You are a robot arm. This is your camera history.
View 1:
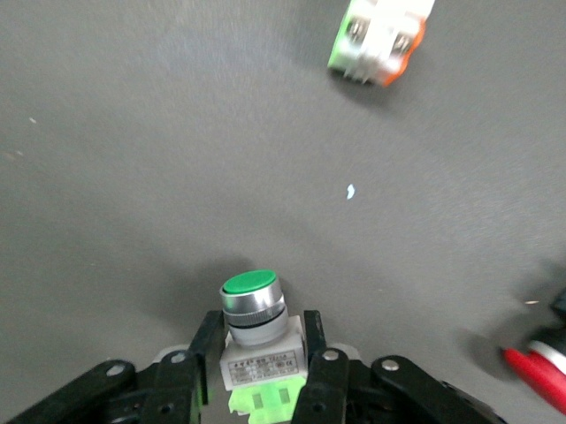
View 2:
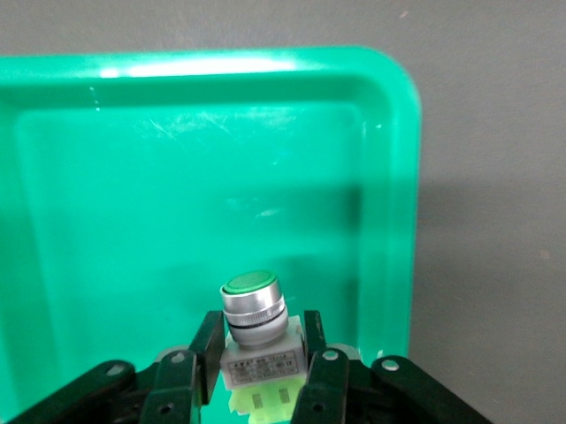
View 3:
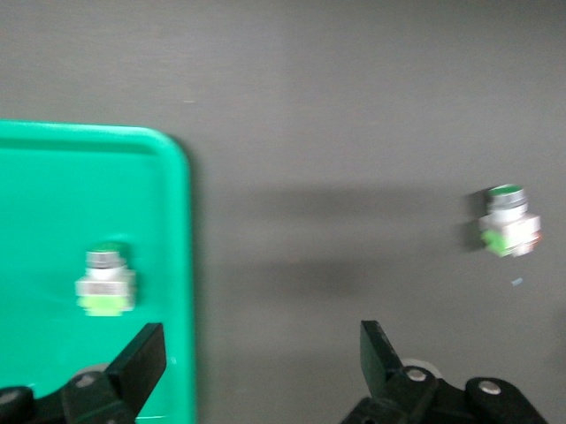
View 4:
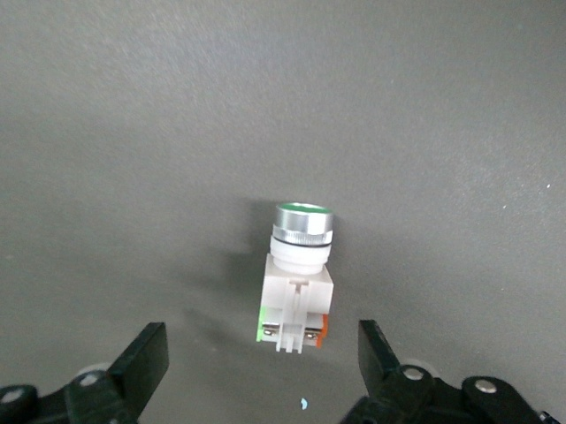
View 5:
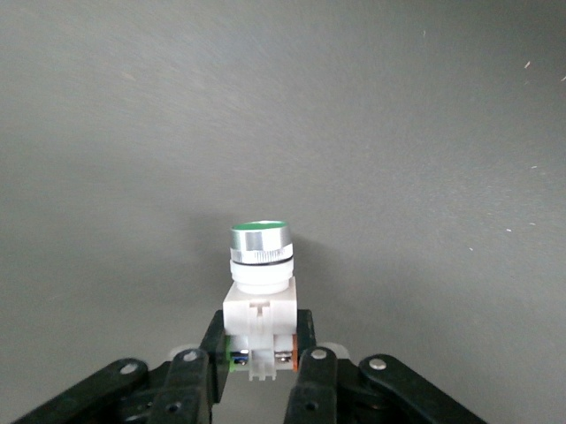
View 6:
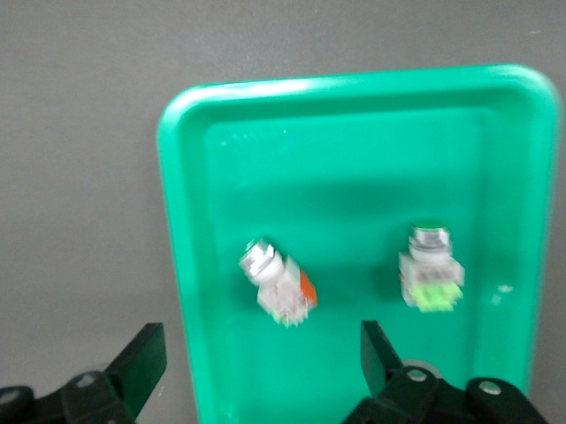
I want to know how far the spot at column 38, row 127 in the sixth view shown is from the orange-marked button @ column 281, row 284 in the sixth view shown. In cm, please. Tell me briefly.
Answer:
Close to 21.9 cm.
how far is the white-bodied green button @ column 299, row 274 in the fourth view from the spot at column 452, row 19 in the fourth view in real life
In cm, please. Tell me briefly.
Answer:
Close to 14.1 cm.
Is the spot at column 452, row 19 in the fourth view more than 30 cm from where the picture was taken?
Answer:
nope
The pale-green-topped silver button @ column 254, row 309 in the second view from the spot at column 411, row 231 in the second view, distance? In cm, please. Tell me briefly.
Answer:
10.1 cm or so.
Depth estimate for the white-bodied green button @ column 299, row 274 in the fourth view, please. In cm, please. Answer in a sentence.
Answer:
I'd say 15.0 cm.
